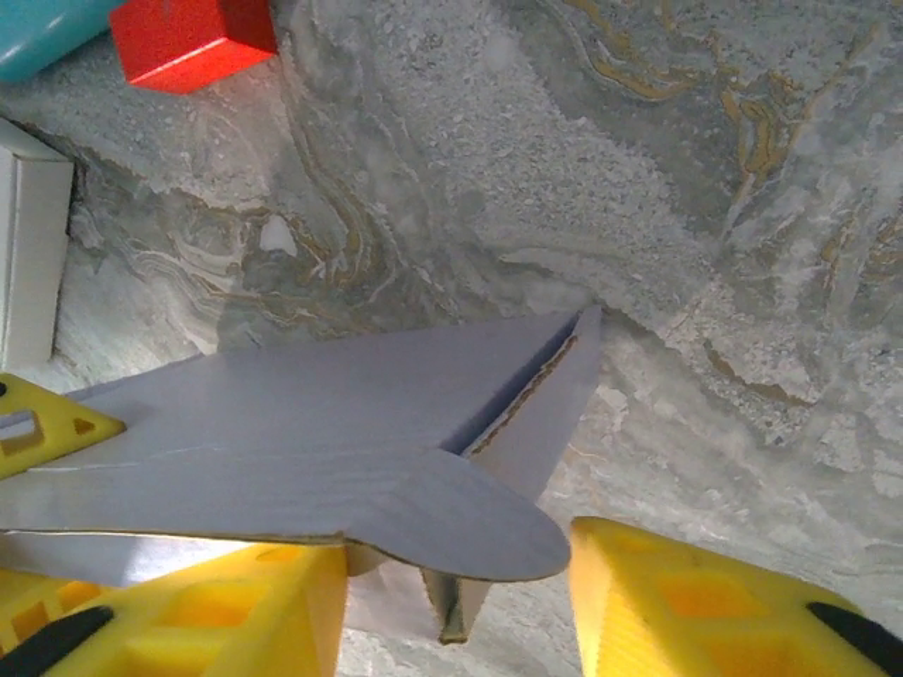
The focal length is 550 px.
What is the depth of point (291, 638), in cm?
6.3
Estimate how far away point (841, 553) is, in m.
0.19
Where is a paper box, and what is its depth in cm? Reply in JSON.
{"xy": [409, 447], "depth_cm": 10.0}
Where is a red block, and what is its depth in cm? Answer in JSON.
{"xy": [179, 45], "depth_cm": 21.8}
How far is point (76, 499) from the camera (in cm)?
11.2
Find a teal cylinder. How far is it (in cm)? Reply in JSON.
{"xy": [38, 28], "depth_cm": 25.1}
